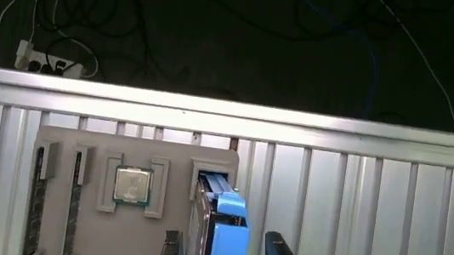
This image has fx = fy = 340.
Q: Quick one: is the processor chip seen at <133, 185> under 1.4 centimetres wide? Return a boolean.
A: False
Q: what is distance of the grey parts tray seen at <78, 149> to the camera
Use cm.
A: About 32.0 centimetres.
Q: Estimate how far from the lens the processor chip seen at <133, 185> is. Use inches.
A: About 13.0 inches.
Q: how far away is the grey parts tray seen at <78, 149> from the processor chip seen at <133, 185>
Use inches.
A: About 2.5 inches.
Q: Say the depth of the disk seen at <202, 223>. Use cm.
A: About 21.4 centimetres.
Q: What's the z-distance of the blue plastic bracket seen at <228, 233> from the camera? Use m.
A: About 0.195 metres.
